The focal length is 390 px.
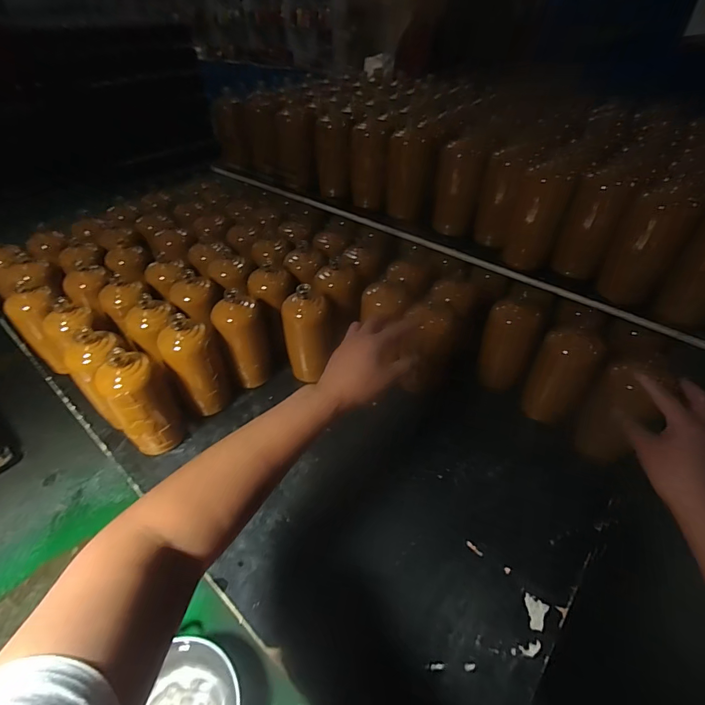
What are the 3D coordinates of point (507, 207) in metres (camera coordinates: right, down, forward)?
(0.284, -0.266, 0.720)

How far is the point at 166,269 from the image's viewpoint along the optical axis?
76.6 centimetres

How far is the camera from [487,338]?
0.669m

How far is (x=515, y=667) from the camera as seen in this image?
1.426ft

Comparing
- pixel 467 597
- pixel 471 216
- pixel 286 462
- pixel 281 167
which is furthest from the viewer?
pixel 281 167

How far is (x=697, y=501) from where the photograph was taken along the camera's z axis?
0.346 metres

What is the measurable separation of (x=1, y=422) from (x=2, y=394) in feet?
0.407

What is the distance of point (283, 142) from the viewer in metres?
0.963

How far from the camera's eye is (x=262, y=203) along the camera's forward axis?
3.240 ft

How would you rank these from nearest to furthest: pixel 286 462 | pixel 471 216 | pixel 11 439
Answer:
pixel 286 462, pixel 471 216, pixel 11 439

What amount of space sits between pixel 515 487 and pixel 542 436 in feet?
0.316

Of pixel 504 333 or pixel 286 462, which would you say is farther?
pixel 504 333

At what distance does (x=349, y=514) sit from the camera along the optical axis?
555 millimetres

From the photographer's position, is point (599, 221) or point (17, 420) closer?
point (599, 221)

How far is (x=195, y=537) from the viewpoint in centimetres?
30.9

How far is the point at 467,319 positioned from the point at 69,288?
73.4cm

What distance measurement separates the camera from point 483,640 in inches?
17.88

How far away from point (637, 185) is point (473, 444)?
1.475 feet

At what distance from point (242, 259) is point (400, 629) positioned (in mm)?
673

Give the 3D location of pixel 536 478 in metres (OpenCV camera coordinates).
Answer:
(0.278, 0.191, 0.595)

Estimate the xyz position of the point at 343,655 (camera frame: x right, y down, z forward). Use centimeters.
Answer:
(-1.0, 34.2, 44.4)

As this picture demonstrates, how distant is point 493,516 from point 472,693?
207 millimetres

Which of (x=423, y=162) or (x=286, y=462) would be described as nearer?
(x=286, y=462)
